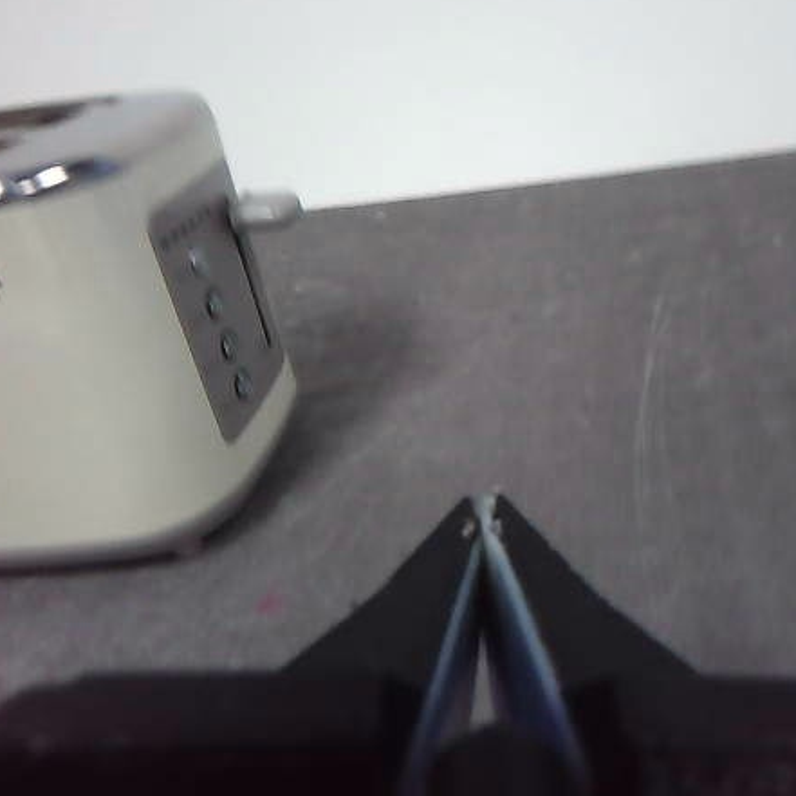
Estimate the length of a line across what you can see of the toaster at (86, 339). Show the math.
Real size: about 20.2 cm
Opposite edges: (76, 101), (97, 559)
Apparent size = sqrt((97 - 76)^2 + (559 - 101)^2) = 458 px
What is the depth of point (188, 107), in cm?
35.7
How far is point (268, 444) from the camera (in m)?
0.393
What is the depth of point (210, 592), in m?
0.344
